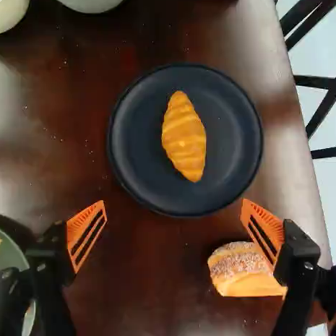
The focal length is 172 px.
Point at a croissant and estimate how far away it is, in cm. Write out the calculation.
Location: (184, 137)
Opposite edges: (183, 92), (183, 176)
Size in pixels = 176 - 92 = 84 px
True size ~ 13.2 cm
Depth = focal length * true size / size in pixels = 172 * 13.2 / 84 = 27.0 cm
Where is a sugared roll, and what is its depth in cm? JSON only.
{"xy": [242, 267], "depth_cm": 23.8}
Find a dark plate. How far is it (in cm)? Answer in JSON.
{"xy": [134, 144], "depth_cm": 28.9}
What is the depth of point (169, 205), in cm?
28.3
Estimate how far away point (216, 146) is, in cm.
29.9
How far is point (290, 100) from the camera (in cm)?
31.5
